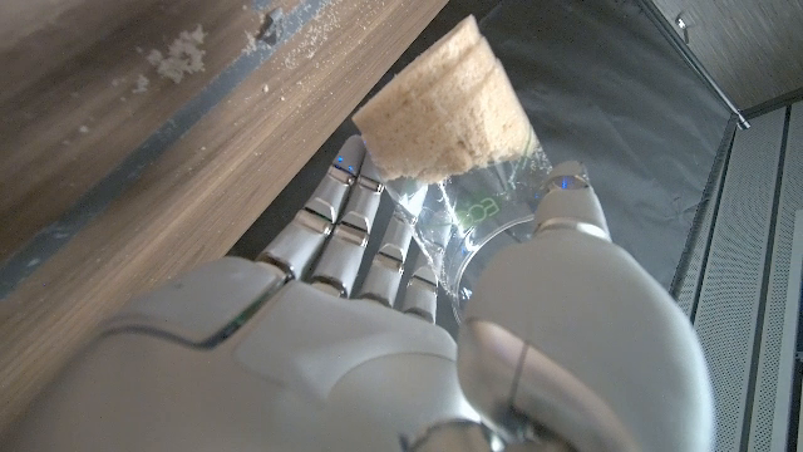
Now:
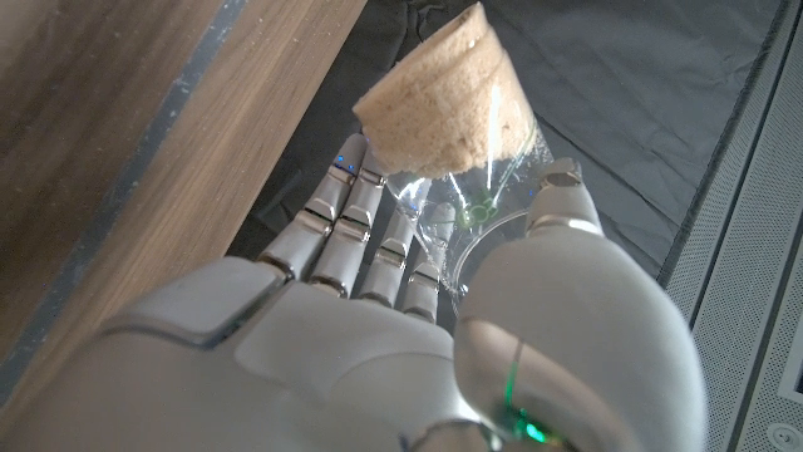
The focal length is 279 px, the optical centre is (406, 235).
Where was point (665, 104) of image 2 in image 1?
[626, 233]
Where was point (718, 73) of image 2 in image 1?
[669, 211]
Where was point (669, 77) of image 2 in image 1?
[628, 209]
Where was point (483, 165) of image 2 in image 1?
moved
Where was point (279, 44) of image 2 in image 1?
[233, 160]
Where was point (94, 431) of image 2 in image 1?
on the gripper
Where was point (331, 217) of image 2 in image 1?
on the gripper
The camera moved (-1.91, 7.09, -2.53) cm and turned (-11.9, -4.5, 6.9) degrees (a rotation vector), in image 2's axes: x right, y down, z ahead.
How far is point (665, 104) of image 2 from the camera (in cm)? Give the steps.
In image 1: (626, 233)
Lens distortion: small, but non-square pixels can throw off triangulation
Estimated depth ≈ 63.5 cm
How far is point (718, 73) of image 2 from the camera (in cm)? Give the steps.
In image 1: (669, 211)
Lens distortion: small, but non-square pixels can throw off triangulation
Estimated depth ≈ 66.4 cm
